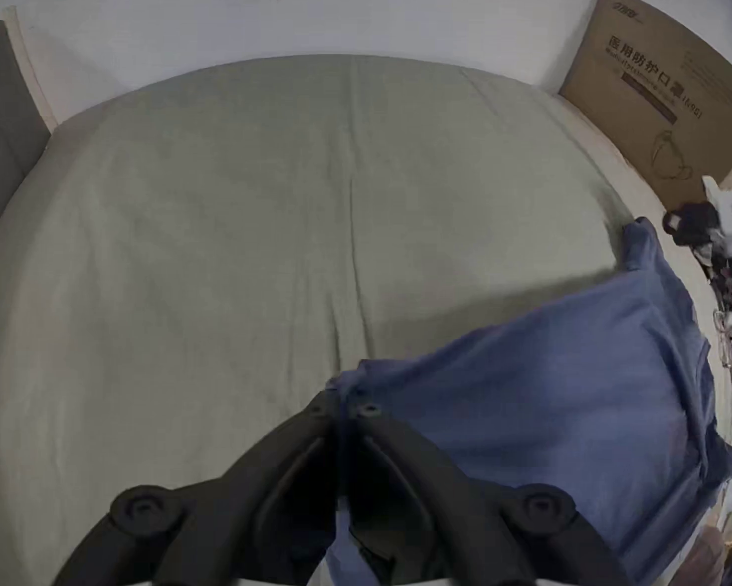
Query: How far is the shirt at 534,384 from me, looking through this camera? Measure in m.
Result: 0.176 meters
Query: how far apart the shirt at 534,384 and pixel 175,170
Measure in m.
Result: 0.391 meters
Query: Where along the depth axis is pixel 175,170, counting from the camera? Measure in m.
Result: 0.243 meters
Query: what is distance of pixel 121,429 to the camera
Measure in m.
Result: 0.133 meters
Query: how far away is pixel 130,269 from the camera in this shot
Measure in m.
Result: 0.185 meters
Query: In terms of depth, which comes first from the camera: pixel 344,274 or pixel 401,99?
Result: pixel 344,274
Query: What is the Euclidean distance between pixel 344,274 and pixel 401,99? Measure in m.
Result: 0.332 meters
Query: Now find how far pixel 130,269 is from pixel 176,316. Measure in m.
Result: 0.072 meters
